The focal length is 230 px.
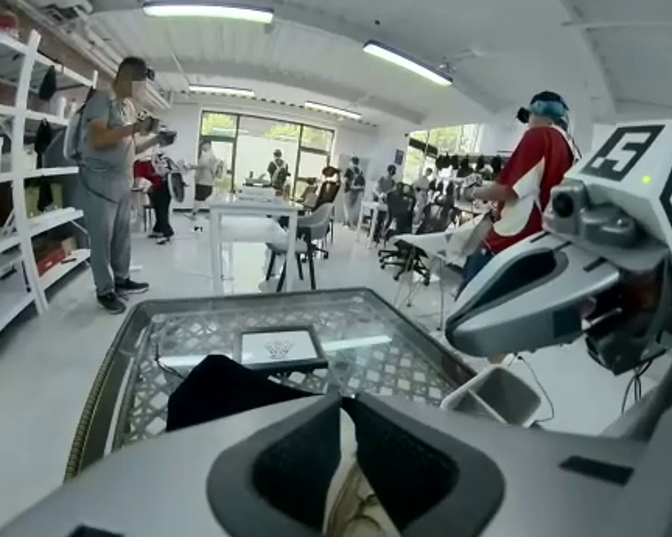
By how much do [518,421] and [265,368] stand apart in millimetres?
380

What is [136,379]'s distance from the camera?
0.271m

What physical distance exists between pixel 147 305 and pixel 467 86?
13.731 feet

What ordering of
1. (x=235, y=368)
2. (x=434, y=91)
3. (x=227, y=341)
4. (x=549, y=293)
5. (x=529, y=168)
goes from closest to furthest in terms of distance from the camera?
(x=549, y=293) < (x=235, y=368) < (x=227, y=341) < (x=529, y=168) < (x=434, y=91)

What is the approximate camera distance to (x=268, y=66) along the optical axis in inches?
122.04

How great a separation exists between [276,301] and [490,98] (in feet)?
14.162

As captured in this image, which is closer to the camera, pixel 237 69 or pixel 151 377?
pixel 151 377

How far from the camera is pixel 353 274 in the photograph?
2.766m

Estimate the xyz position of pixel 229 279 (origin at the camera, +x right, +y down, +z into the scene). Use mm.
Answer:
(-1025, 100, 2141)

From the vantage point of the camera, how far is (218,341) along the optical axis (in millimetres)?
395

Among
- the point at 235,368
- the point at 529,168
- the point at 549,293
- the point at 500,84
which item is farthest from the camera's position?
the point at 500,84

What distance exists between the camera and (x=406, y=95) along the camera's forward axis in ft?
11.338

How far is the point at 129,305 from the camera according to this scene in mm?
1456

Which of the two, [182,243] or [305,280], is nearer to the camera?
[305,280]

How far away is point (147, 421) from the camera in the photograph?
220 millimetres

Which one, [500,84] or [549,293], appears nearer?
[549,293]

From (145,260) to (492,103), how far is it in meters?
5.297

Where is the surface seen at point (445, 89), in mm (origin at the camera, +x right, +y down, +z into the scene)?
(1638, -2736, 2873)

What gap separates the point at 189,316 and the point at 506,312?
1.732 feet

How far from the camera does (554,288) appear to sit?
103 millimetres

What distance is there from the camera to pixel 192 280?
6.704 feet

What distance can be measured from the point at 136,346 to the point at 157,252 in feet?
9.600

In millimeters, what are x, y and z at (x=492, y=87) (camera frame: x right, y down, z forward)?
(2193, -2598, 2484)
